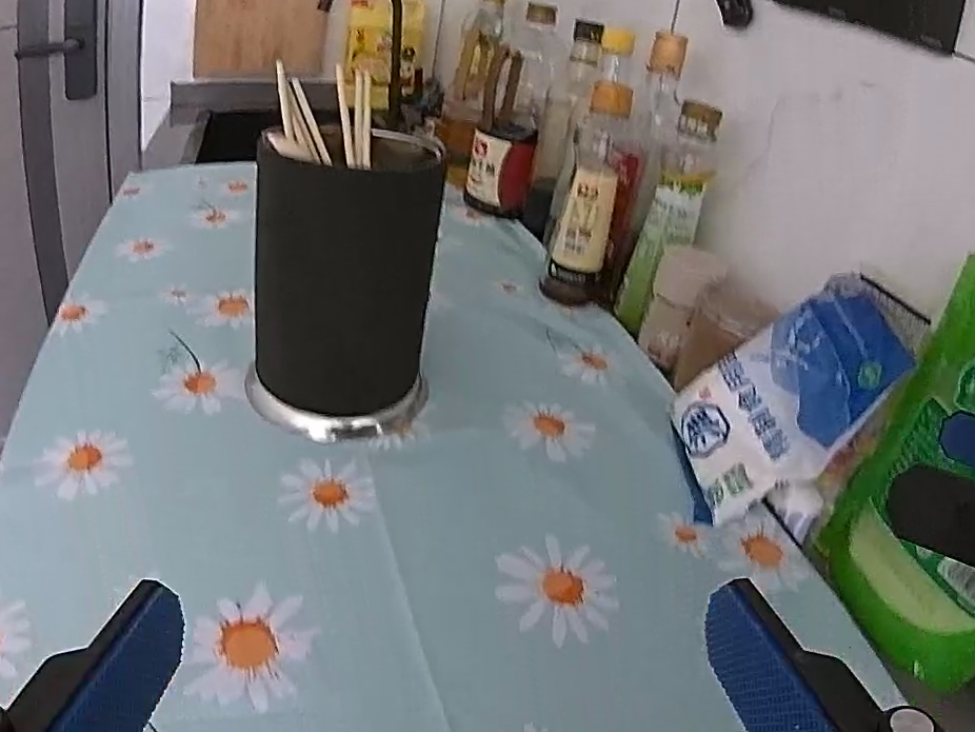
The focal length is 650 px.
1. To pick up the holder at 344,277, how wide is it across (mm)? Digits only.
100
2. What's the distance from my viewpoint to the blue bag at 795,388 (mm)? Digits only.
370
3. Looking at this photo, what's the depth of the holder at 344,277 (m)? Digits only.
0.335
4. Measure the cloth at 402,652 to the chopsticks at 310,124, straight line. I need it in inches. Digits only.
11.6
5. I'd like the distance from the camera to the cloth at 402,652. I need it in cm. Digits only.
27.7
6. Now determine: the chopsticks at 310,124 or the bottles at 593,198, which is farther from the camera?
bottles
